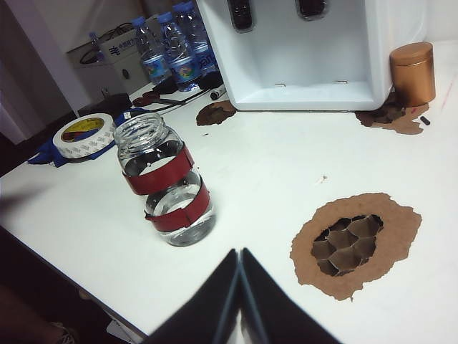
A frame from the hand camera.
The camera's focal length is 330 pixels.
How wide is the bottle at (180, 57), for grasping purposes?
6.2 centimeters
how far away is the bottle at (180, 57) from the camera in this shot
72.0 centimeters
